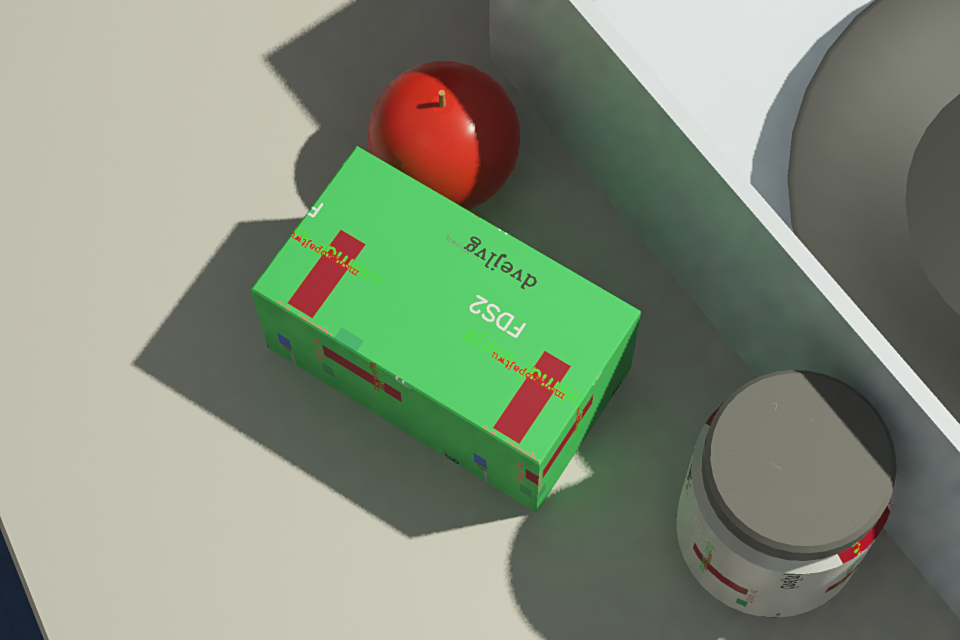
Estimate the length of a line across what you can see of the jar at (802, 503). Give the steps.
Real size ≈ 7.3 cm
Edge pixels: (698, 439), (870, 546)
Size in pixels = √((870 − 698)² + (546 − 439)²) = 203 px
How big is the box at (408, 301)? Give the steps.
Real size ≈ 14.2 cm
Edge pixels: (293, 231), (597, 417)
Size in pixels = √((597 − 293)² + (417 − 231)²) = 356 px
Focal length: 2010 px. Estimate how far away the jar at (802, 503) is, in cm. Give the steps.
Distance from the camera = focal length × real size ÷ size in pixels = 2010 × 7.3 ÷ 203 = 72.3 cm
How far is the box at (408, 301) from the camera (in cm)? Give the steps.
Distance from the camera = focal length × real size ÷ size in pixels = 2010 × 14.2 ÷ 356 = 80.2 cm
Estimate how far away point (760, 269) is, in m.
0.757
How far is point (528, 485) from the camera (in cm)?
78.5
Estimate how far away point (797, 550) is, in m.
0.711
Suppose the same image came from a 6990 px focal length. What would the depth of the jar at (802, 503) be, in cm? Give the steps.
Distance from the camera = focal length × real size ÷ size in pixels = 6990 × 7.3 ÷ 203 = 251.4 cm
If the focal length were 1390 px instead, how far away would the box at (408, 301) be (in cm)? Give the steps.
Distance from the camera = focal length × real size ÷ size in pixels = 1390 × 14.2 ÷ 356 = 55.4 cm
